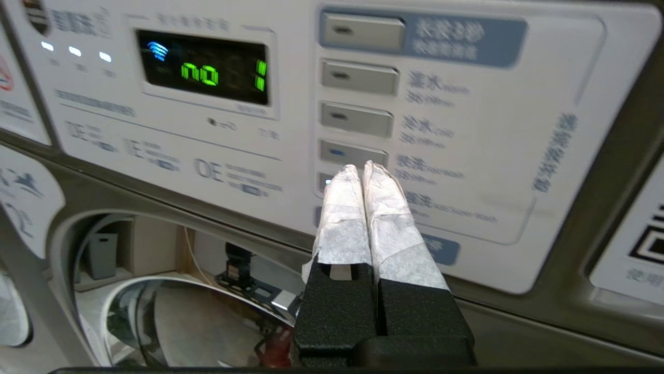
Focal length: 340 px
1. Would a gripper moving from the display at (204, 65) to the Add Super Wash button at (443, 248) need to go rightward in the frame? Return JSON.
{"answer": "yes"}
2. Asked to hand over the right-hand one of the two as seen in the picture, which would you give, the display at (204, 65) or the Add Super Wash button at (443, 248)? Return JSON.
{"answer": "the Add Super Wash button"}
